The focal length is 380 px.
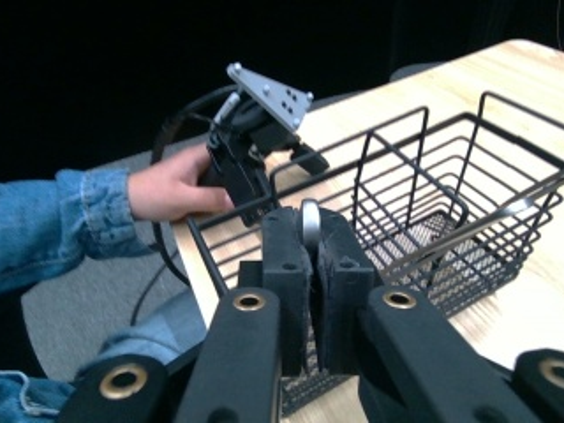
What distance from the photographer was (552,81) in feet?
1.656

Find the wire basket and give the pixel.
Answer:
(503, 168)

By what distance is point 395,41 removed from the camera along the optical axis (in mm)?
1394

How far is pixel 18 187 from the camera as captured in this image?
0.359m

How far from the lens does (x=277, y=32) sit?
4.127 ft

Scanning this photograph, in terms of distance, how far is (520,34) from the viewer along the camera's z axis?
1398 mm

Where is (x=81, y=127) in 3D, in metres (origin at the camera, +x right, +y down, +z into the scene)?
(-0.674, -0.282, 1.262)

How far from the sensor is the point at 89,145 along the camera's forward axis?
1.313 meters

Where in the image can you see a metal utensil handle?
(311,222)

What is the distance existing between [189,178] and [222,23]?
1.001 m

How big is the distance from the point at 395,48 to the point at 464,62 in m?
0.942

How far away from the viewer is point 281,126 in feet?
1.049

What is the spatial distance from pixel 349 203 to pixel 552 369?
1.134 ft

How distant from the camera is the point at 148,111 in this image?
1303mm

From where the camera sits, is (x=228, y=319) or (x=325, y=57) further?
(x=325, y=57)

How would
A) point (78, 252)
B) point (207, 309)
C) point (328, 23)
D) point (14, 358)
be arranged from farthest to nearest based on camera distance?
1. point (328, 23)
2. point (14, 358)
3. point (78, 252)
4. point (207, 309)

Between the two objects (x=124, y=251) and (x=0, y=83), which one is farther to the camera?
(x=0, y=83)

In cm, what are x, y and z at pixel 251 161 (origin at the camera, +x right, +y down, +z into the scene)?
(-2.7, -4.3, 33.1)

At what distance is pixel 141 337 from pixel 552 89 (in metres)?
0.574
